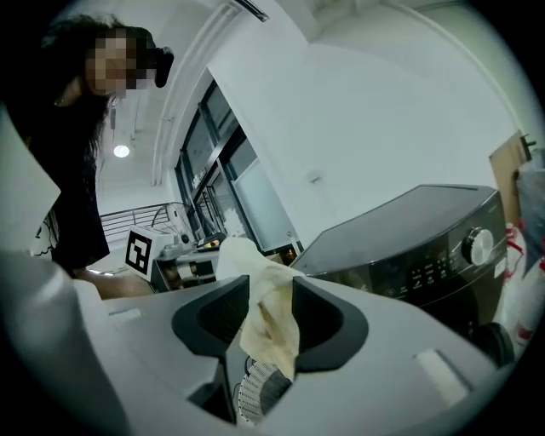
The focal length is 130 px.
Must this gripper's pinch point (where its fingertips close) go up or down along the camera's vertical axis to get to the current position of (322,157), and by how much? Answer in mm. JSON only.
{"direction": "up", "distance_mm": 487}

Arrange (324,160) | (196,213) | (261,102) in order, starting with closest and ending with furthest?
(324,160) → (261,102) → (196,213)

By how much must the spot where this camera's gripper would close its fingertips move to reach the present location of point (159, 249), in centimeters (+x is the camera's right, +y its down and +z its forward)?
(-15.5, -0.2, 4.6)

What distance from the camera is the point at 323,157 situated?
0.880 meters

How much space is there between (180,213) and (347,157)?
4.358 m

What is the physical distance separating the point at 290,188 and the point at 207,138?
2605mm

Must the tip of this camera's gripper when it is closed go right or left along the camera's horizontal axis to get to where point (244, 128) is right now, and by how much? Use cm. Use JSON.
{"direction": "left", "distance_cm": 27.5}

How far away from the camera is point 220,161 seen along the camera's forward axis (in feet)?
6.818

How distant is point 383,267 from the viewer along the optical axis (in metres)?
0.179

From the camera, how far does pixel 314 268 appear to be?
311mm

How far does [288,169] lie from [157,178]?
17.922ft

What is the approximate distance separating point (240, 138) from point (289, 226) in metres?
1.561

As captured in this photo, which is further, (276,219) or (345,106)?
(276,219)

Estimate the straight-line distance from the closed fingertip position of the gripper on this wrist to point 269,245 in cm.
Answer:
180.2

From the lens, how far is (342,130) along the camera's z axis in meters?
0.745

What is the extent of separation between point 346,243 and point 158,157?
5.298 meters

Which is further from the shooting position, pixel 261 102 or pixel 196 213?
pixel 196 213

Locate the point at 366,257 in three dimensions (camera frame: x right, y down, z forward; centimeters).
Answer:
(19.7, 8.6, 21.9)

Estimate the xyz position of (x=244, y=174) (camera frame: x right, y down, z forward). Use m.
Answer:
(-0.382, -0.617, 1.889)

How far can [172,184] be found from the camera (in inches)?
144.39

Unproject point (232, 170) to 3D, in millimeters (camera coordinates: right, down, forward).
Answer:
(-664, -786, 2142)

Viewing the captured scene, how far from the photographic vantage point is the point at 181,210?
3.612 m

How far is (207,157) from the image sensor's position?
8.566 feet

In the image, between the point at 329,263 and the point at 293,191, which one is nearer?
the point at 329,263

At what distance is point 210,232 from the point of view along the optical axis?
2.979m

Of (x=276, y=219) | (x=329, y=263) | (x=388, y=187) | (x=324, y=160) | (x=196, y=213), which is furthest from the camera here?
(x=196, y=213)

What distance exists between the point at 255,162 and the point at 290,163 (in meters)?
0.825
